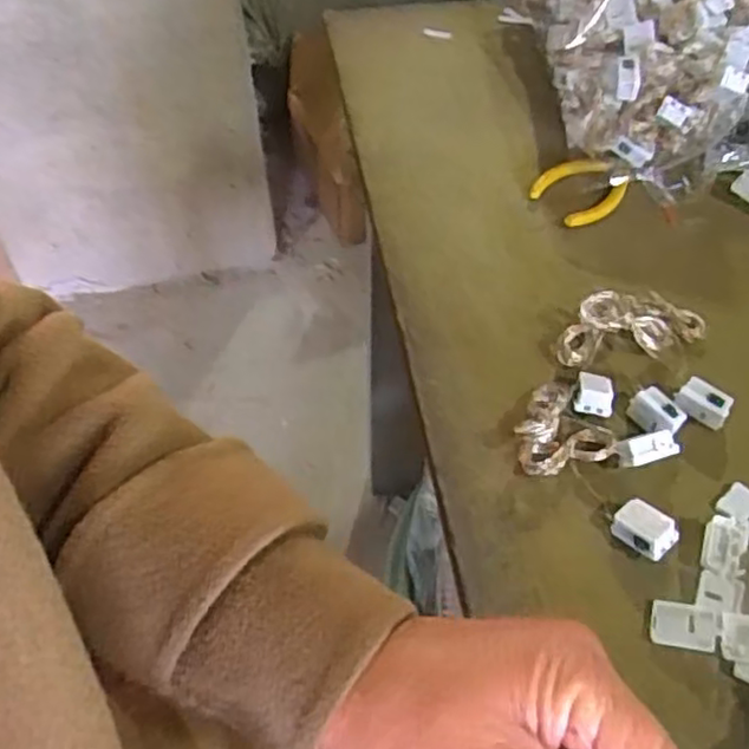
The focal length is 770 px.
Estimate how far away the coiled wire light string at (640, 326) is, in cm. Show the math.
Endpoints: (556, 343), (706, 325)
Actual size ≈ 8.6 cm
Size in the image = √((706 − 556)² + (343 − 325)²) = 151 px
Depth = focal length × actual size / size in the image = 770 × 8.6 / 151 = 43.9 cm
